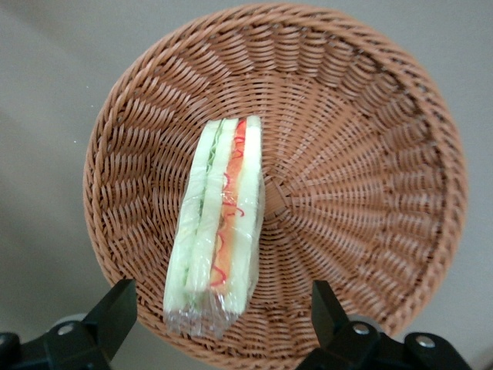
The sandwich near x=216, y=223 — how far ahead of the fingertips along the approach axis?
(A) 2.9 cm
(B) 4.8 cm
(A) 2.9 cm
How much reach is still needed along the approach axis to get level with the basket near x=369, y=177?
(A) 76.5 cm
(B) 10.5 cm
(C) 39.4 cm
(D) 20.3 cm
(B) 10.5 cm
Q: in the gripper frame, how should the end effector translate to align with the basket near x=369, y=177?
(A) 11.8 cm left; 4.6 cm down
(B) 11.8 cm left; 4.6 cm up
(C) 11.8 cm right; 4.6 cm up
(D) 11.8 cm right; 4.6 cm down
(C) 11.8 cm right; 4.6 cm up
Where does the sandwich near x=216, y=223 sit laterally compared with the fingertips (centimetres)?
0.8 cm left
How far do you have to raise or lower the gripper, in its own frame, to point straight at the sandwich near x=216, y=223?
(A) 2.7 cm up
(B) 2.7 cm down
(A) 2.7 cm up
